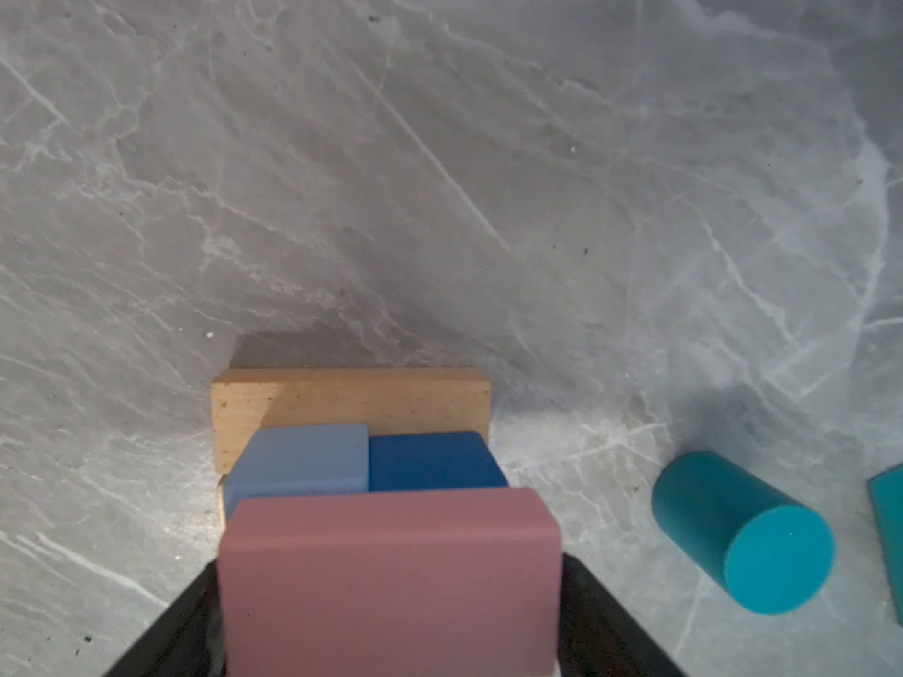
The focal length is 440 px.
What would you say the width of the teal cylinder is? Tell me briefly.

Somewhere near 28 millimeters.

i need the depth for the light blue cube at [294, 460]
Tell me briefly.

About 99 millimeters from the camera.

